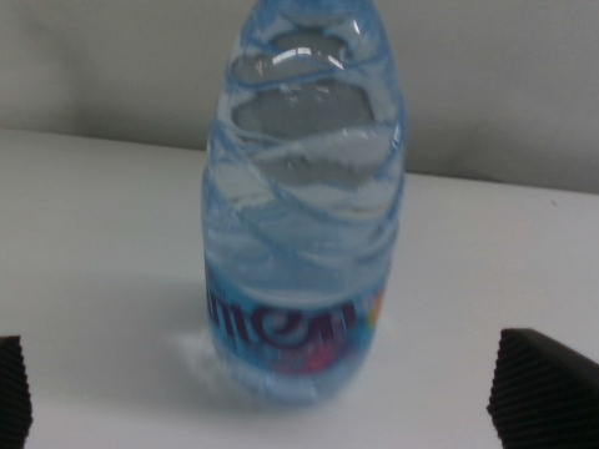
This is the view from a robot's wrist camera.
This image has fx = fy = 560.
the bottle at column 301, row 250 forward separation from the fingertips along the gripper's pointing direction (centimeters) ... 5
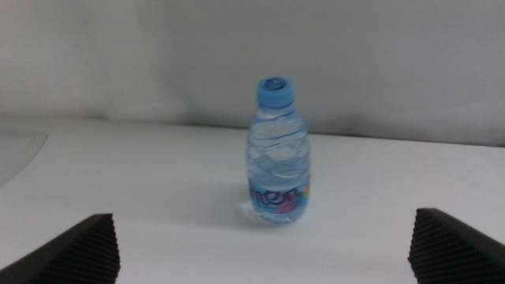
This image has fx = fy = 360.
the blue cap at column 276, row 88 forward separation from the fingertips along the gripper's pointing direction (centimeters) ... 19
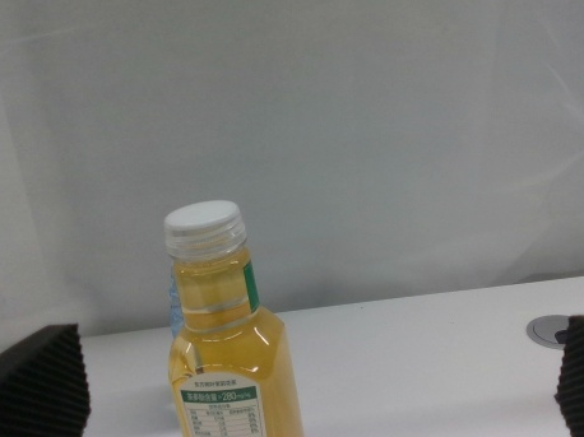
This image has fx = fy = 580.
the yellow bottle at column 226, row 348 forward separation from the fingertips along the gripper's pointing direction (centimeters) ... 15
